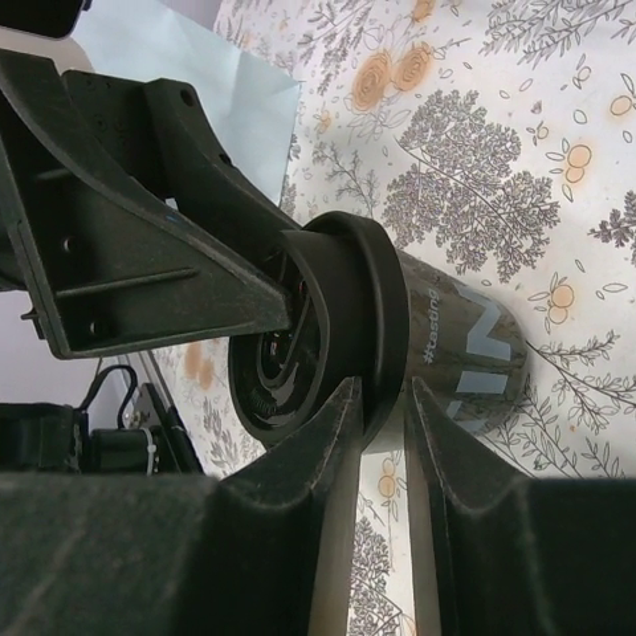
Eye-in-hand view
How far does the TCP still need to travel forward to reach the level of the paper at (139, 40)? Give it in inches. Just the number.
11.0

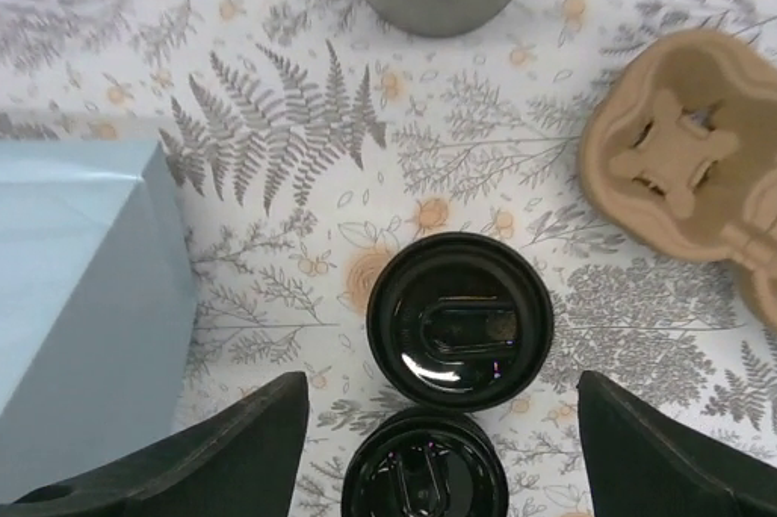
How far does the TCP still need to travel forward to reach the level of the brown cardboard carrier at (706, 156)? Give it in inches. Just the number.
8.0

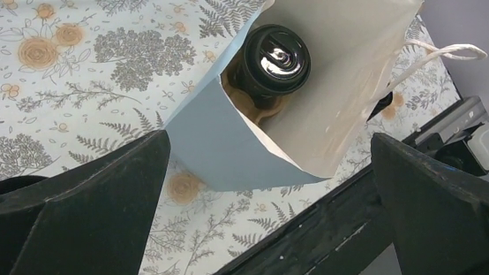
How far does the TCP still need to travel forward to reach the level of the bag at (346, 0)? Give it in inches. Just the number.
9.4

